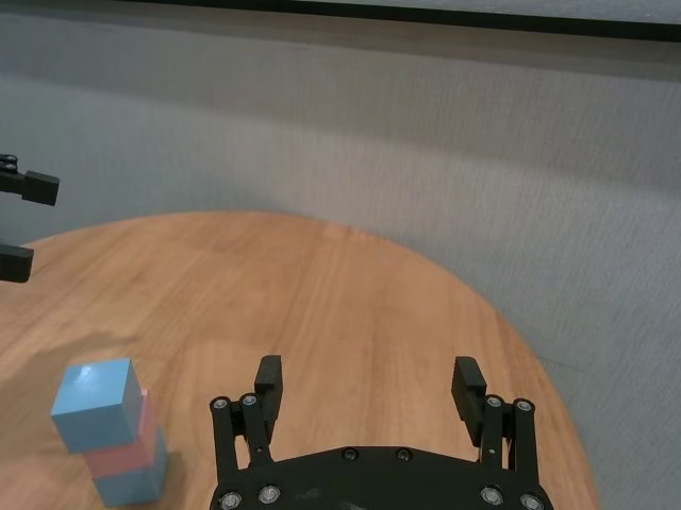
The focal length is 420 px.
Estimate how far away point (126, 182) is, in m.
0.681
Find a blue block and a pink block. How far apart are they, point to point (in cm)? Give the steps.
Blue block: pixel (98, 403), depth ≈ 19.4 cm
Pink block: pixel (119, 459), depth ≈ 21.9 cm
Gap across the image ≈ 3.9 cm
Depth gap = 21.9 - 19.4 = 2.5 cm
Straight-line distance = sqrt(gap across the image^2 + depth gap^2) = sqrt(3.9^2 + 2.5^2) = 4.6 cm
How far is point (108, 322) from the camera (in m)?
0.370
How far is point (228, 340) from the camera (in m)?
0.359
